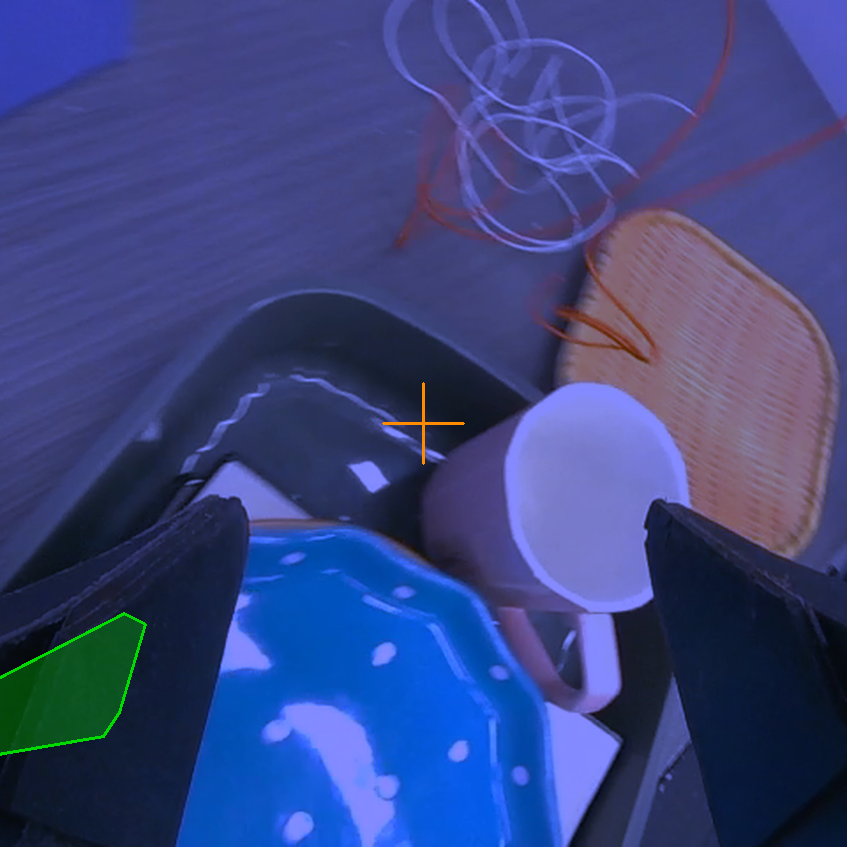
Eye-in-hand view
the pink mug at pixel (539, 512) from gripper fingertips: 0.117 meters
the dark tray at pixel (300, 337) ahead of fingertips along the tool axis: 0.145 meters
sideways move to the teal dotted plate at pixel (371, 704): 0.028 meters to the left
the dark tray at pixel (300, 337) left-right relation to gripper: left
